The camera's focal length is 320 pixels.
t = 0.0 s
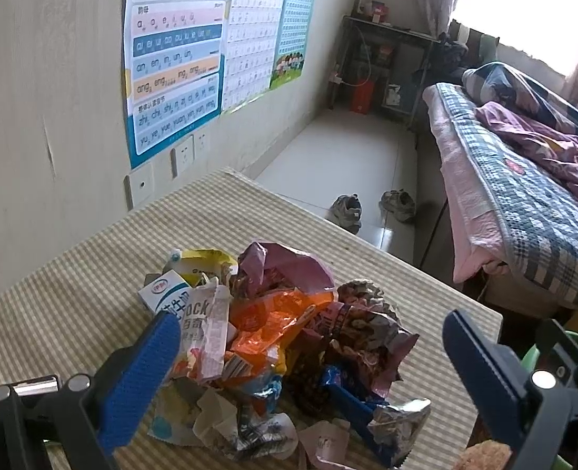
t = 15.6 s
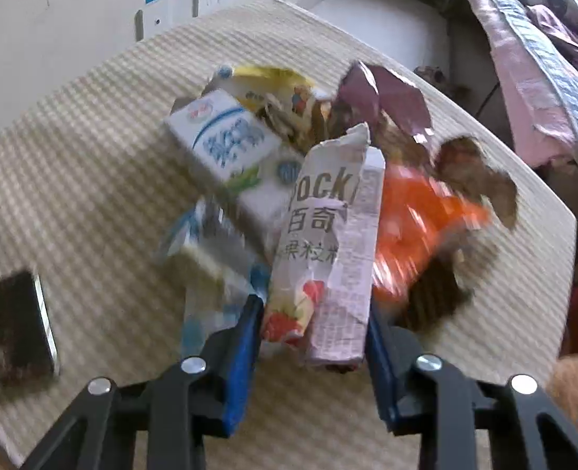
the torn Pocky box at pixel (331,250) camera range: 11.3 centimetres
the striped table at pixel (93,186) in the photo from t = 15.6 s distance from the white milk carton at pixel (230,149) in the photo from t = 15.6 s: 11.1 centimetres
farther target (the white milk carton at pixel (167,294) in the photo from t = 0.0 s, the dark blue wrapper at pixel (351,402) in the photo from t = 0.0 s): The white milk carton
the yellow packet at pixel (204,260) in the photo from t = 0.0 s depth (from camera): 37.0 centimetres
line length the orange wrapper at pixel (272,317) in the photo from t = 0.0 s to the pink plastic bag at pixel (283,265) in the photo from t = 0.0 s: 8.7 centimetres
